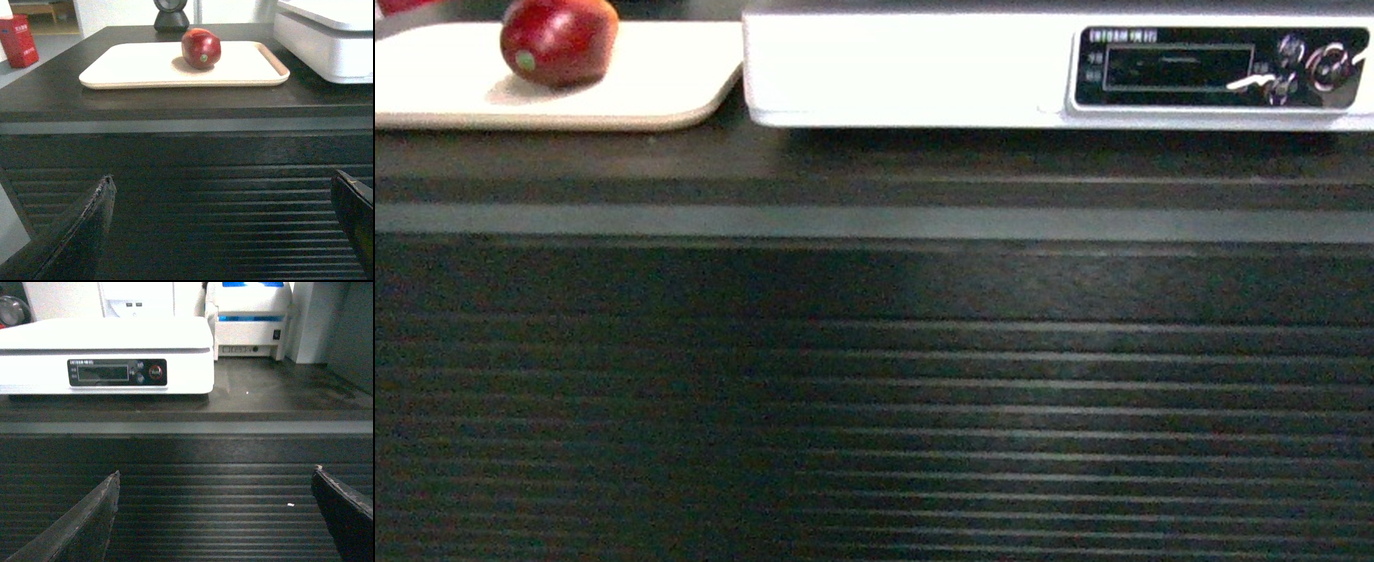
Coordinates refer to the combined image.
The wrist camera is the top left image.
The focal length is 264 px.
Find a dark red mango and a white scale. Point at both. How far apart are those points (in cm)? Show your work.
Dark red mango: at (201, 48), depth ~ 39.8 cm
White scale: at (348, 43), depth ~ 30.5 cm
Offset across the image ~ 17.2 cm
Depth offset = 39.8 - 30.5 = 9.3 cm
Total distance = sqrt(offset across the image**2 + depth offset**2) = sqrt(17.2**2 + 9.3**2) = 19.6 cm
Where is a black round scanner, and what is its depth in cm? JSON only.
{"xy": [171, 3], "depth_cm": 71.3}
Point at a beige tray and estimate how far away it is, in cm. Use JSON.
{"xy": [139, 67], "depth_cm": 45.7}
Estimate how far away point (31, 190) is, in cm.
37.3
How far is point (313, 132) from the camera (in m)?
0.330
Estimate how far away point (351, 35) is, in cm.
30.9
